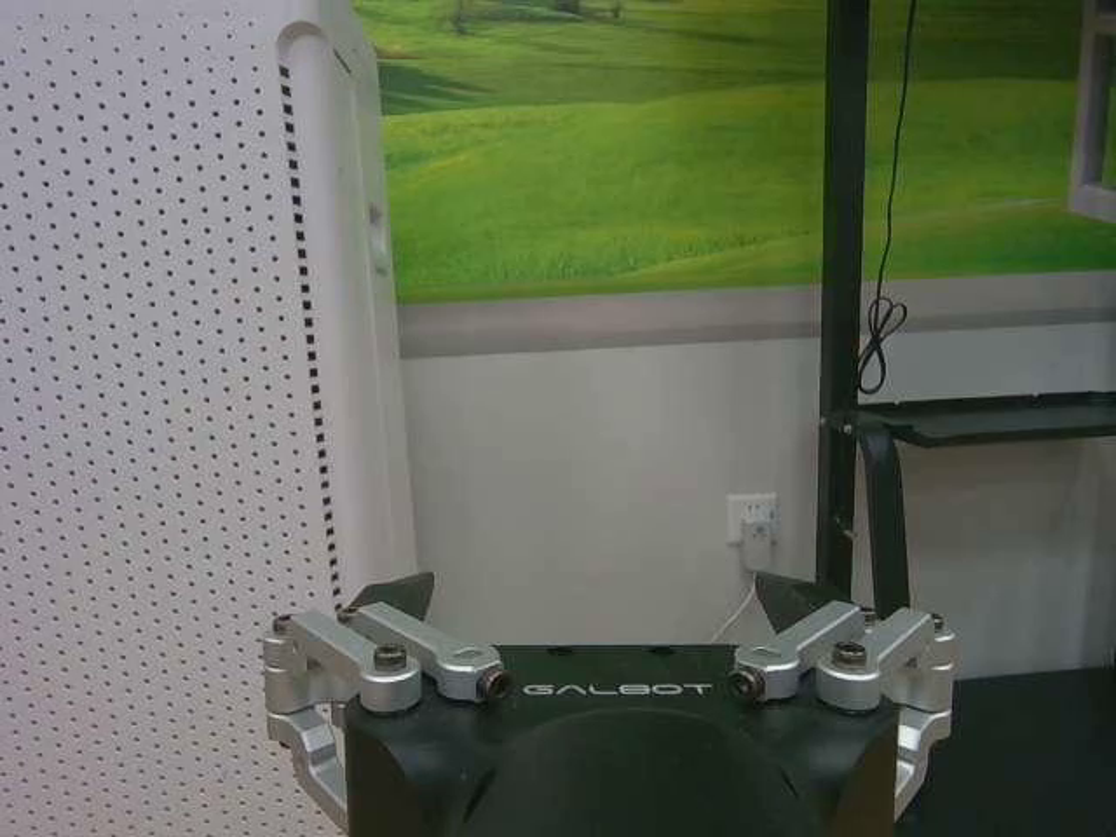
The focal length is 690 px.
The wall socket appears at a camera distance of 112.8 centimeters.
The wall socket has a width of 8.0 centimeters.
